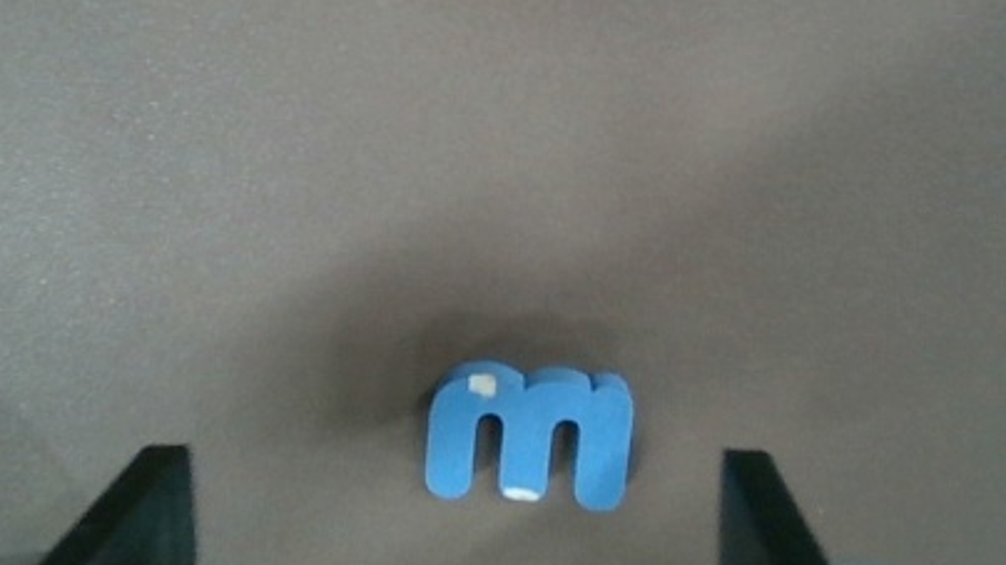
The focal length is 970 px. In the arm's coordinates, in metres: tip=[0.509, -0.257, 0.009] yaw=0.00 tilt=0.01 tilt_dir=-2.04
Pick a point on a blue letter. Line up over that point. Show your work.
Blue letter: pixel (544, 401)
Spot straight below the gripper: (459, 483)
Gap right in the picture ≈ 0.016 m
Gap up in the picture ≈ 0.015 m
Picture right, in the arm's axes = (cos(yaw), sin(yaw)) = (cos(0.00), sin(0.00)) = (1.000, 0.000)
Picture up, in the arm's axes = (-sin(yaw), cos(yaw)) = (0.000, 1.000)
Move = gap right × picture right + gap up × picture up = 0.016 × (1.000, 0.000) + 0.015 × (0.000, 1.000) = (0.016, 0.015) m
Goal = tip + move = (0.509, -0.257) + (0.016, 0.015) = (0.525, -0.242) m
Distance to move = √(0.016² + 0.015²) = 0.022 m
Lined up to begin with (within 0.02 m)? 0.022 ≥ 0.02, so no
